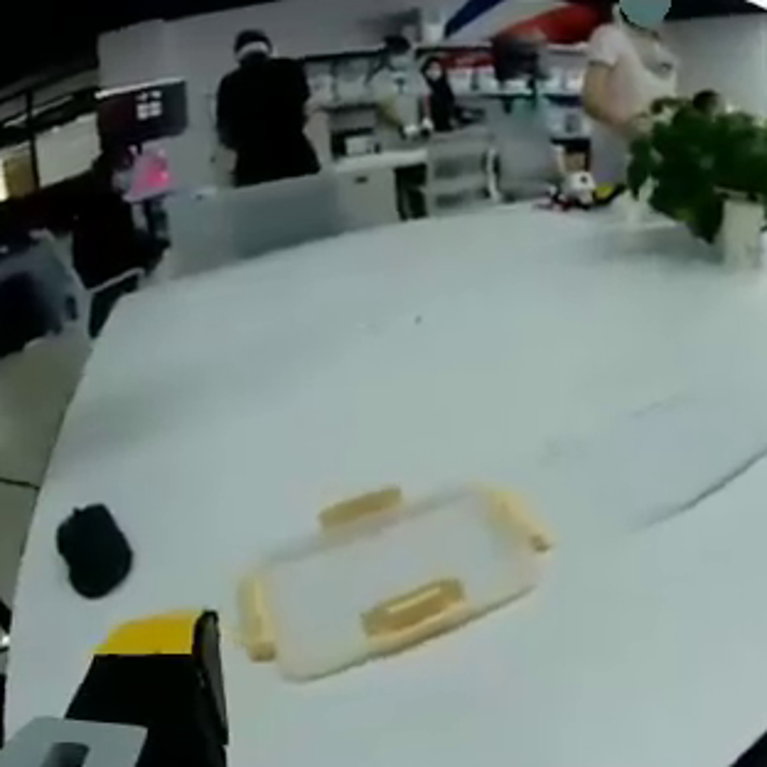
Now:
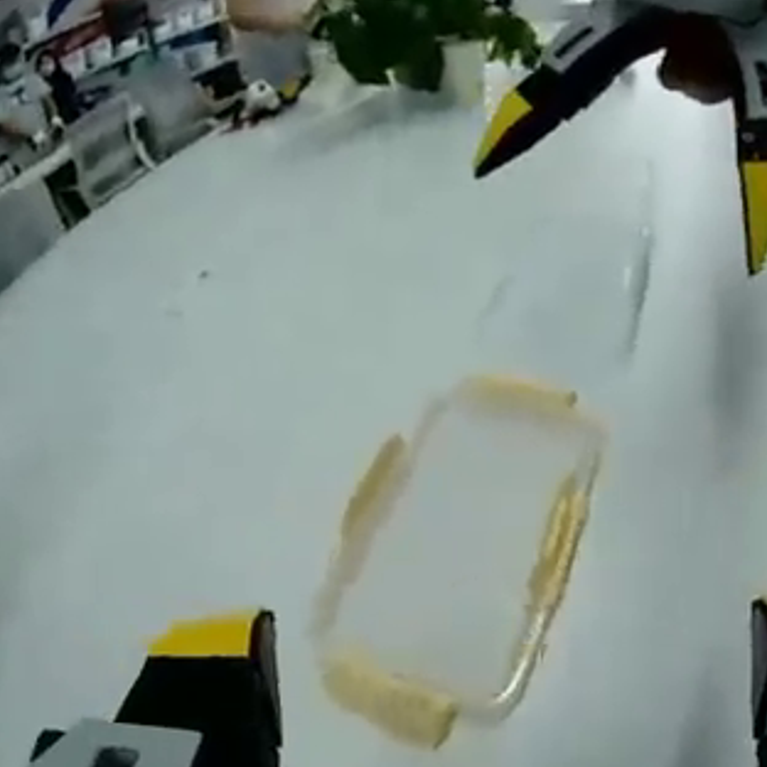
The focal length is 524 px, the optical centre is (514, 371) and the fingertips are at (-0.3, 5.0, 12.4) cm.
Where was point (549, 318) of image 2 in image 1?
[605, 475]
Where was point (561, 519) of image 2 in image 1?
[425, 601]
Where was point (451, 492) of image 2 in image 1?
[404, 549]
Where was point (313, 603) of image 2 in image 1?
[268, 554]
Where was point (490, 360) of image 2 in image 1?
[526, 482]
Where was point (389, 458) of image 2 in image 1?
[381, 502]
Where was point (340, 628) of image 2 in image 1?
[271, 571]
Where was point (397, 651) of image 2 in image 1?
[284, 603]
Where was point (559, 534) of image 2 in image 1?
[413, 608]
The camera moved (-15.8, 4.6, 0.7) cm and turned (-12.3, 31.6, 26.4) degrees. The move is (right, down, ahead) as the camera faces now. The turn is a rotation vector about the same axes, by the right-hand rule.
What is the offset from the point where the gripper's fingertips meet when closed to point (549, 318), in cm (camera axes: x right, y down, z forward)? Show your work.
Match in image 1: (605, 475)
Lens distortion: small
Without the rotation = (605, 475) rotated by (12.3, -31.6, -26.4) degrees = (328, 380)
Disparity in x = 328 − 549 = -221 px
Pixels from centre = 328 − 514 = -186 px
Depth = (focal length × move right − pixels from centre × move ahead) ÷ disparity = (524 × (-15.8) − (-186) × 0.7) ÷ (-221) = (-8279.2 − (-130.2)) ÷ (-221) = -8149 ÷ (-221) = 36.9 cm
Right of the camera = (x − centre x) × depth ÷ focal length = (549 − 514) × 36.9 ÷ 524 = 2.5 cm
Down from the camera = (y − centre y) × depth ÷ focal length = (318 − 371) × 36.9 ÷ 524 = -3.7 cm
Offset = (right, down, depth) − fingertips = (2.5, -3.7, 36.9) − (-0.3, 5.0, 12.4) = (2.8, -8.7, 24.5) cm
Is that point where the fingertips would close? no
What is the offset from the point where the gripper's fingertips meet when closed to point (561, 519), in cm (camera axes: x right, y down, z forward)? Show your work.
Match in image 1: (425, 601)
Lens distortion: large, but it mostly cancels out here
Without the rotation = (425, 601) rotated by (12.3, -31.6, -26.4) degrees = (211, 600)
Disparity in x = 211 − 561 = -350 px
Pixels from centre = 211 − 514 = -303 px
Depth = (focal length × move right − pixels from centre × move ahead) ÷ disparity = (524 × (-15.8) − (-303) × 0.7) ÷ (-350) = (-8279.2 − (-212.1)) ÷ (-350) = -8067.1 ÷ (-350) = 23.0 cm
Right of the camera ≈ 2.2 cm
Down from the camera ≈ 6.8 cm
Offset = (right, down, depth) − fingertips = (2.2, 6.8, 23.0) − (-0.3, 5.0, 12.4) = (2.5, 1.8, 10.6) cm
Is that point where the fingertips would close? no
